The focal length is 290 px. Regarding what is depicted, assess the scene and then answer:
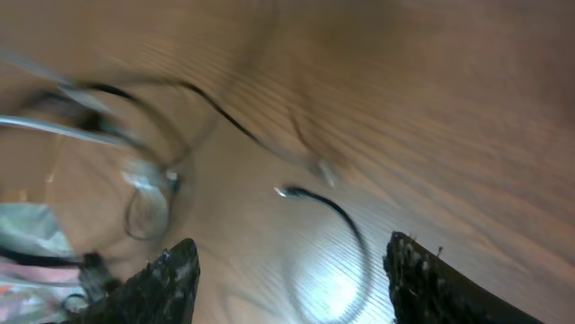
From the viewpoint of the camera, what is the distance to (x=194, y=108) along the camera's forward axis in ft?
1.567

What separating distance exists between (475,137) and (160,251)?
479 millimetres

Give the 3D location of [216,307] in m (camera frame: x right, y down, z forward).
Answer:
(-0.096, 0.206, 0.407)

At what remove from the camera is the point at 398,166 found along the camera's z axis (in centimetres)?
28.8

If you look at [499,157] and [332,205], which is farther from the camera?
[332,205]

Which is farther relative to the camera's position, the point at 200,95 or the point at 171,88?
the point at 171,88

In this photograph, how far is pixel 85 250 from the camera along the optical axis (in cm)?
64.5

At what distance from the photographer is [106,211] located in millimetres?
611

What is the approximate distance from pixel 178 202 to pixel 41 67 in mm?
566

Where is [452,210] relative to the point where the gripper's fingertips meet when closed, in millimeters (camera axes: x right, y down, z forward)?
(150, 9, 164)

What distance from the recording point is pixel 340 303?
307mm

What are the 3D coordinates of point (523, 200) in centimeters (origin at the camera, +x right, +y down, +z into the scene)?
(19.2, 3.2, 23.2)

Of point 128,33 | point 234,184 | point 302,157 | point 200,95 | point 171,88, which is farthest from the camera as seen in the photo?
point 128,33

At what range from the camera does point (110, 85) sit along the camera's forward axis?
65.6cm

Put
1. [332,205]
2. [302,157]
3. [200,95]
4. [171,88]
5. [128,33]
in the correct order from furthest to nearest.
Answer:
[128,33] → [171,88] → [200,95] → [302,157] → [332,205]

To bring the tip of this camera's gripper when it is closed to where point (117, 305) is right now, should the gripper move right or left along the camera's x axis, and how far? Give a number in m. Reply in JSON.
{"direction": "left", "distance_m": 0.033}

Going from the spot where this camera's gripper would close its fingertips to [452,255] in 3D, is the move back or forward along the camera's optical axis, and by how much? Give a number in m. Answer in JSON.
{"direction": "forward", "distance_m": 0.160}

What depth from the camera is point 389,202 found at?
290 millimetres

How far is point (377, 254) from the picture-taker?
291 mm

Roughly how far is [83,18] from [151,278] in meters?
0.901

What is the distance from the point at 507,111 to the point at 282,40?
0.879 ft

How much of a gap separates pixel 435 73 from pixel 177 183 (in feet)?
1.313

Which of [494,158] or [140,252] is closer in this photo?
[494,158]

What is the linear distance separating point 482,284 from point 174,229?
417mm

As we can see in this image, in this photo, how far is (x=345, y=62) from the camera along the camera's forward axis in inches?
13.12

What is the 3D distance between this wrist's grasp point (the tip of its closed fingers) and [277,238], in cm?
27.3

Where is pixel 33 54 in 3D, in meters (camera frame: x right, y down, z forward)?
(-0.600, -0.253, 0.691)
